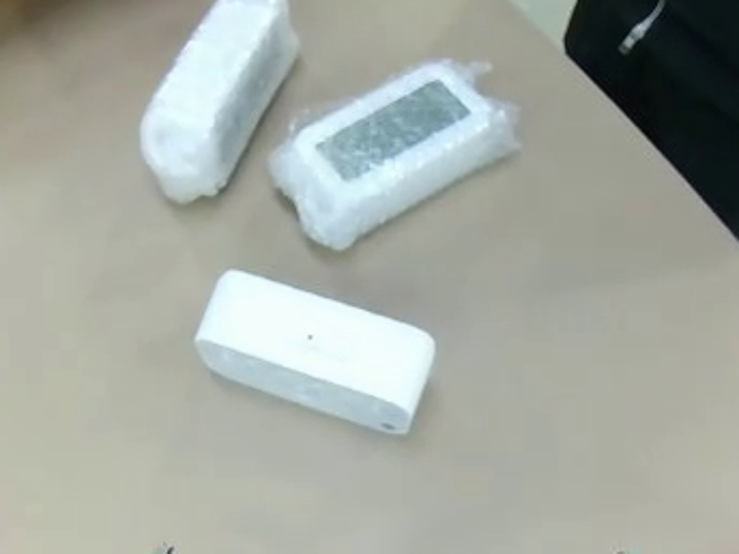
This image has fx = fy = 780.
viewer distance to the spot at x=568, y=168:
584 millimetres
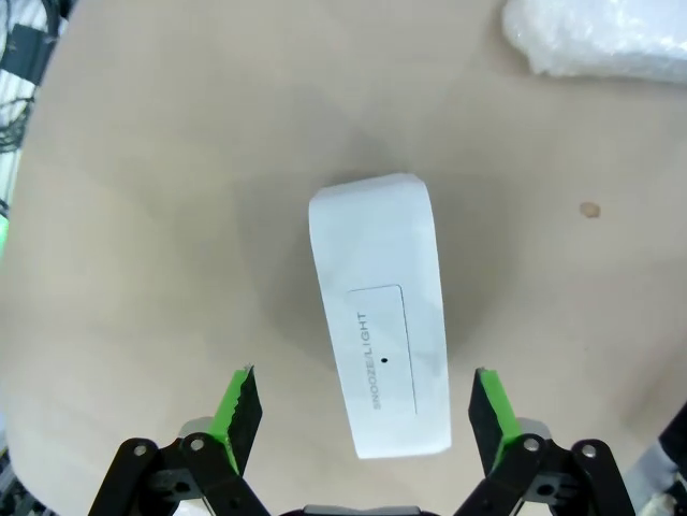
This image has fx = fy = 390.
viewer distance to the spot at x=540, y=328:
228 millimetres
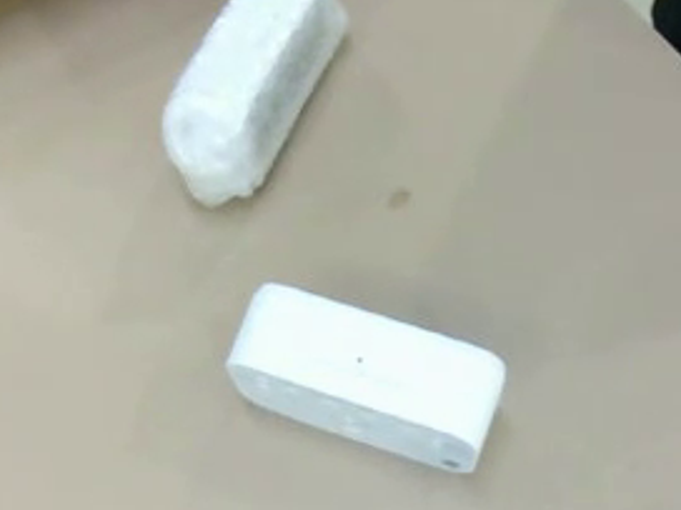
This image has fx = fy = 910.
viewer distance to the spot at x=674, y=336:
507 millimetres
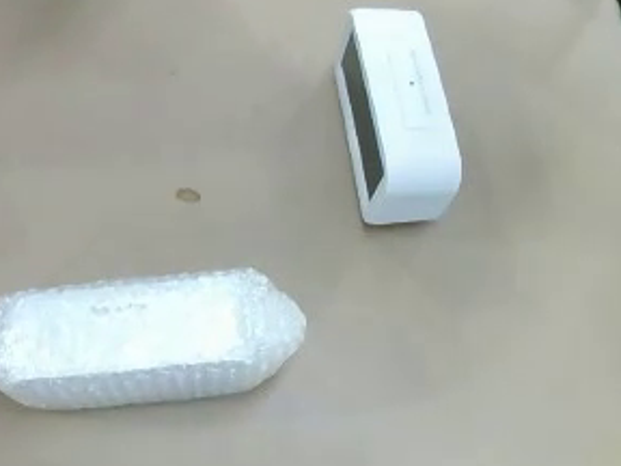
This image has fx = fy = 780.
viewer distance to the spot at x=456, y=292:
503 millimetres
